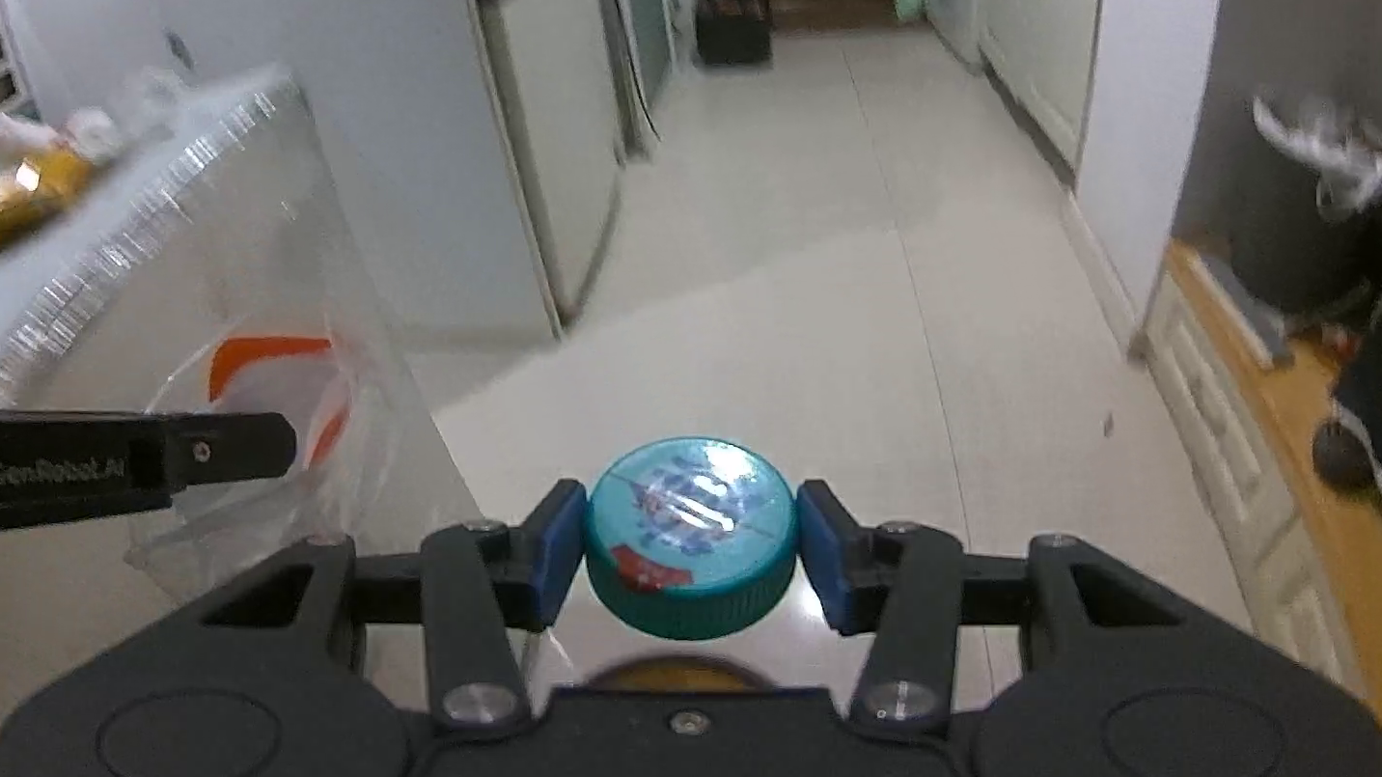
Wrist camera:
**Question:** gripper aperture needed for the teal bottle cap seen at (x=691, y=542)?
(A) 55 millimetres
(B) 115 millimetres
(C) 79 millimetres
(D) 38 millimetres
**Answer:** D

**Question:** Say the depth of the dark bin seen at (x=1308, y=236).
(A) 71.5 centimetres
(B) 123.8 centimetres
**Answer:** A

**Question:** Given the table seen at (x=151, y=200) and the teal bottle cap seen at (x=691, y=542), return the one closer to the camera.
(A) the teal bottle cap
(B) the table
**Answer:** A

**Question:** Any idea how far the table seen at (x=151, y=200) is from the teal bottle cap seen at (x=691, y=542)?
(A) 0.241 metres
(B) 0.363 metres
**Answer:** B

